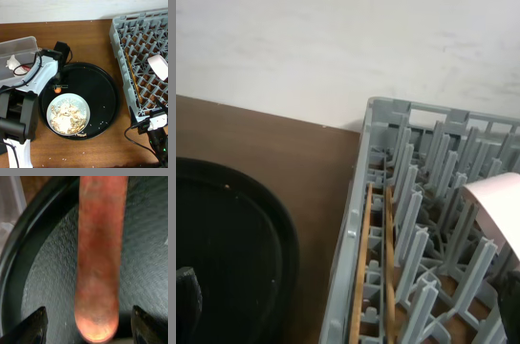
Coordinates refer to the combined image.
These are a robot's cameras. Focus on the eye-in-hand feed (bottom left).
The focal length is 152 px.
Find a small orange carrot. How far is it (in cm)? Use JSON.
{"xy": [99, 246], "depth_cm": 7.1}
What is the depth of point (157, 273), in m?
0.107
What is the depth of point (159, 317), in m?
0.119
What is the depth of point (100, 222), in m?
0.067
